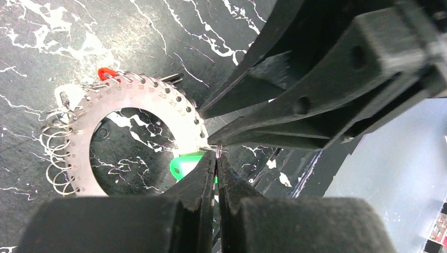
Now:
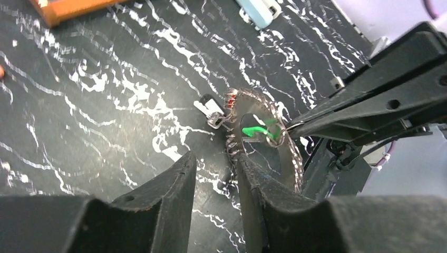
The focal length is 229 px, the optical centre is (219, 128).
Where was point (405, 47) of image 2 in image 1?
moved
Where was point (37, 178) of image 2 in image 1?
out of view
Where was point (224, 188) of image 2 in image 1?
hidden
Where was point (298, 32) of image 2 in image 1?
out of view
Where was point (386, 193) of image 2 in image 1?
[376, 154]
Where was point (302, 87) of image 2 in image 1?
hidden
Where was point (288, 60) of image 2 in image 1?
out of view
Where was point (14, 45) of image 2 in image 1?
out of view
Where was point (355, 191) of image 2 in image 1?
[344, 154]
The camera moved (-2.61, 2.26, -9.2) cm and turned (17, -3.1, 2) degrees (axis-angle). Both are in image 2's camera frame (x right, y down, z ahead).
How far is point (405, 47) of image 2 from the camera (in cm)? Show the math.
In image 1: it moved, so can't triangulate
Depth by eye: about 17.3 cm
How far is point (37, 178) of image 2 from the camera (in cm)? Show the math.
In image 1: out of view, so can't triangulate
Depth by eye: about 25.1 cm
